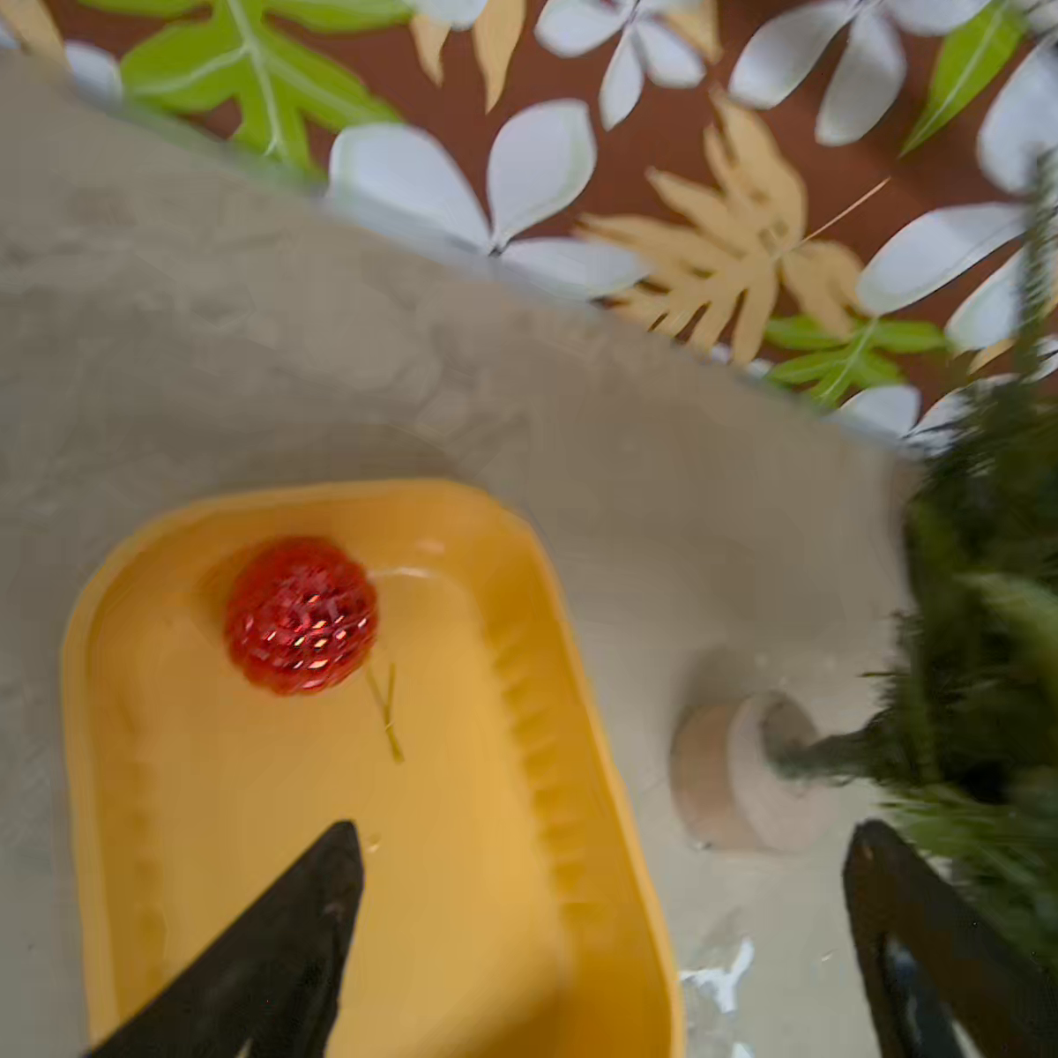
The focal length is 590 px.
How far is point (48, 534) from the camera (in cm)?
22.8
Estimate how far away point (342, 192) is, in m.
0.395
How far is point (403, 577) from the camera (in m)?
0.290
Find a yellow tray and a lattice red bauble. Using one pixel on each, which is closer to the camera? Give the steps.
Yellow tray: at (510, 957), depth ≈ 25.5 cm
Lattice red bauble: at (305, 600), depth ≈ 22.8 cm
Compare the depths: 22.8 < 25.5
Closer to the camera: lattice red bauble
